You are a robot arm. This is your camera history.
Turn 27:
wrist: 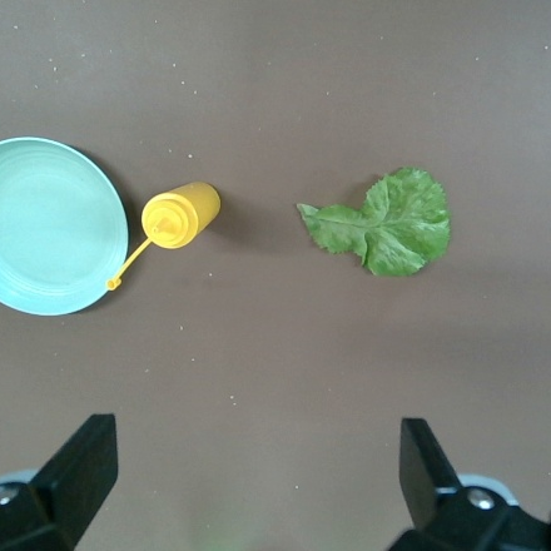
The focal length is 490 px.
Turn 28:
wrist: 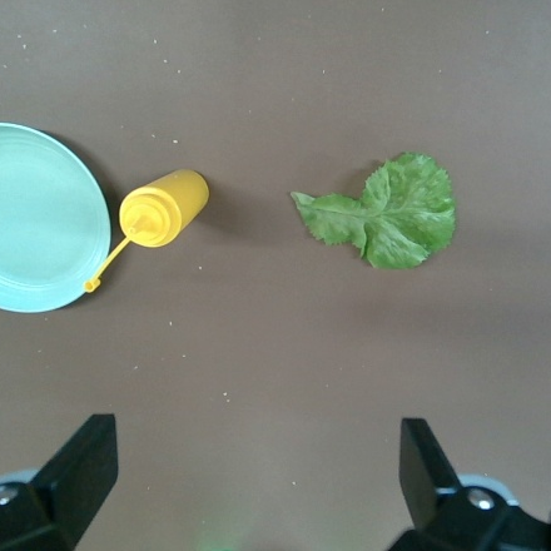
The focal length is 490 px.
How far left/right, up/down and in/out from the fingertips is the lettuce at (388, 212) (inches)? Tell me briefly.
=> It needs 4 inches right, 2 inches up and 14 inches forward.
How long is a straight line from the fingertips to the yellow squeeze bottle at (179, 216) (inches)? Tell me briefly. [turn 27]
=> Roughly 10 inches.
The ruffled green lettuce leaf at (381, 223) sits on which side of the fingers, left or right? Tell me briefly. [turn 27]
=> Pretty sure it's right.
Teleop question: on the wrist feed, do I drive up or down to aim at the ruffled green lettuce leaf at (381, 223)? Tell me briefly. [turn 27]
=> Move the hand up.
